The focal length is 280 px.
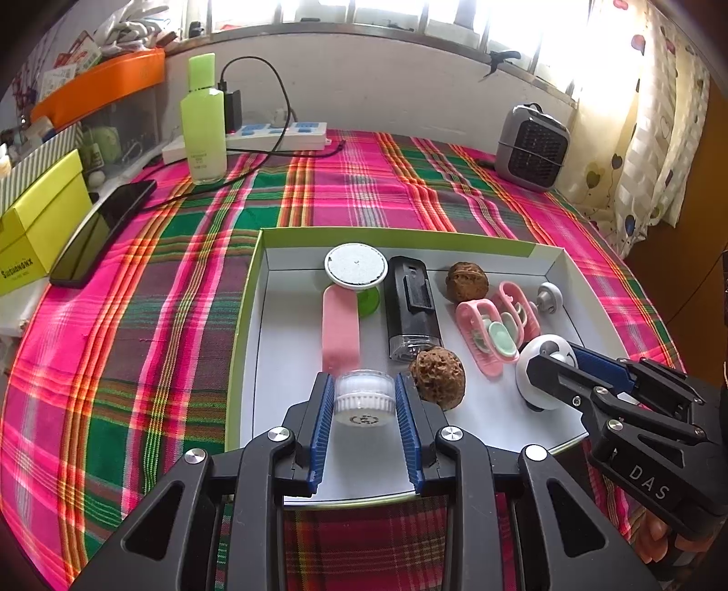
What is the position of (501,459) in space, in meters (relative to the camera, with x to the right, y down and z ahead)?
(0.041, 0.045, 0.068)

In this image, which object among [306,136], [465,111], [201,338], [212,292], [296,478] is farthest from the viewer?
[465,111]

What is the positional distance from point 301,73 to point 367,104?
0.148m

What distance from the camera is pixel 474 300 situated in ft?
0.564

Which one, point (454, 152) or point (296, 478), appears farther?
point (454, 152)

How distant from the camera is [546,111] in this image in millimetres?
445

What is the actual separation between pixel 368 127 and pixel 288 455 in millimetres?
590

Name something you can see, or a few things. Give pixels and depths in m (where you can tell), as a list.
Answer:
- dark phone (103, 232)
- white ribbed round cap (363, 403): 0.107 m
- pink handle (340, 328): 0.132 m
- charger (233, 111): 0.291 m
- yellow-green box (41, 227)
- curtain (655, 137)

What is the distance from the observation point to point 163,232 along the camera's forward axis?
0.661 ft

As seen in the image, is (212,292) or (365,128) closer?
(212,292)

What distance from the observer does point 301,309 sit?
166 millimetres

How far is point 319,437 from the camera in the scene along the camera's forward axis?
0.081 m

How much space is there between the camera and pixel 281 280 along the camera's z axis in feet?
0.587

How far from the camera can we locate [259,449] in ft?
0.231

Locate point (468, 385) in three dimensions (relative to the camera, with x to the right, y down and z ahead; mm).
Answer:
(59, 43, 148)

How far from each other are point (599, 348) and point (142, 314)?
0.335 meters

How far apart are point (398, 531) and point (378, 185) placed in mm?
291

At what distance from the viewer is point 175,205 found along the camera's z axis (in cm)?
23.0
